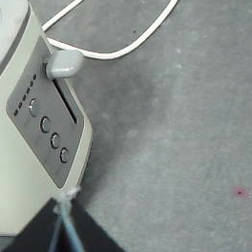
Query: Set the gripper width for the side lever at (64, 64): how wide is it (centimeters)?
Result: It's about 2.9 centimeters across.
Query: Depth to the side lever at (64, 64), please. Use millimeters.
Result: The camera is 340 millimeters from the side lever at (64, 64).
